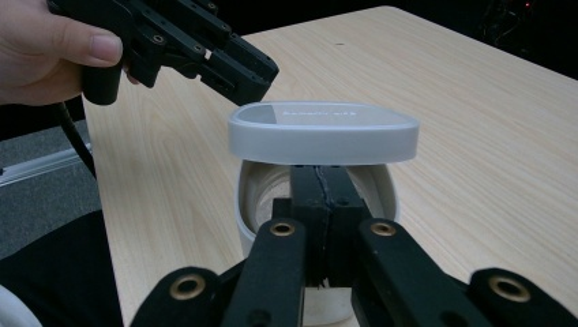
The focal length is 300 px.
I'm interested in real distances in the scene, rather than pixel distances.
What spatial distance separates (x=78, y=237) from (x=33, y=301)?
0.069 m

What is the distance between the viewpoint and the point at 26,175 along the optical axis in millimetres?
1071

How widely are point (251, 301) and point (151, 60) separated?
159 millimetres

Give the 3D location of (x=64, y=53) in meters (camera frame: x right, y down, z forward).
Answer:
(-0.123, -0.060, 0.162)

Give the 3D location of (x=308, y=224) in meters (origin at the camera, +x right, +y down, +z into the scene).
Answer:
(0.005, 0.016, 0.078)

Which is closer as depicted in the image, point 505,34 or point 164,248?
point 164,248

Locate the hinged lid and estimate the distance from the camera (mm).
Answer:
[323,131], 94 mm

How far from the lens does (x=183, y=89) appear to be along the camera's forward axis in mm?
389

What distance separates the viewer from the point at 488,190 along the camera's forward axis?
0.270m

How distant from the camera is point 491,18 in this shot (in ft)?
4.973

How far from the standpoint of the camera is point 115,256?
22.3cm

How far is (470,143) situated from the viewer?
31.5cm

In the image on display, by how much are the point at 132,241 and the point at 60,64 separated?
0.137 m

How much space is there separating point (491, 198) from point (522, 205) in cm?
2.6

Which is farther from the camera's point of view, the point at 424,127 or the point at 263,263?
the point at 424,127

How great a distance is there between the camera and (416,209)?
25.5 cm

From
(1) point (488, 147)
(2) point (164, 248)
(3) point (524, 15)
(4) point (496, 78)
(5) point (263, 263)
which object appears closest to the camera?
(5) point (263, 263)

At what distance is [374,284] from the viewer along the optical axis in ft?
0.207
